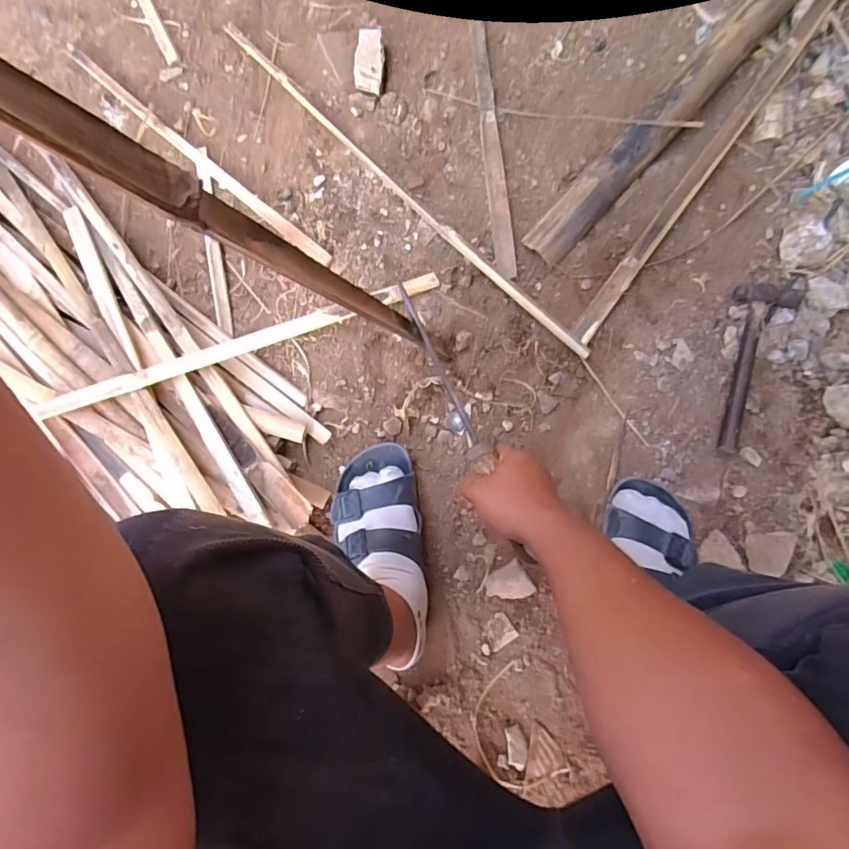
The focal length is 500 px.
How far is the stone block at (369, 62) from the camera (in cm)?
75.0
